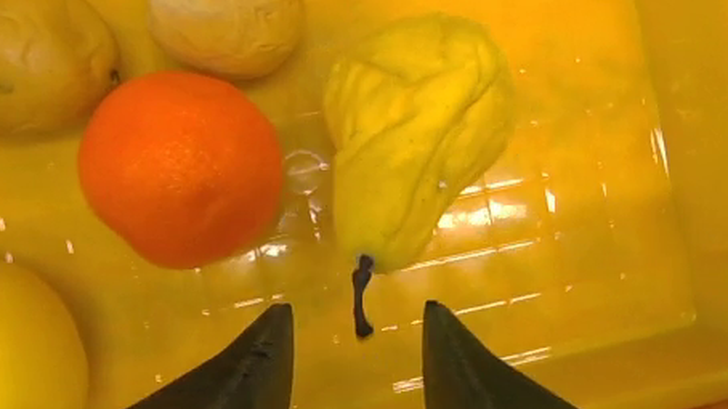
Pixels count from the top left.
### How wide is the orange fruit @ (178, 159), so I know how far to open the claw (centimeters)? Number only.
7.6

### i need the depth for the yellow tray @ (624, 255)
Report lengths in centimeters. Number only.
29.9

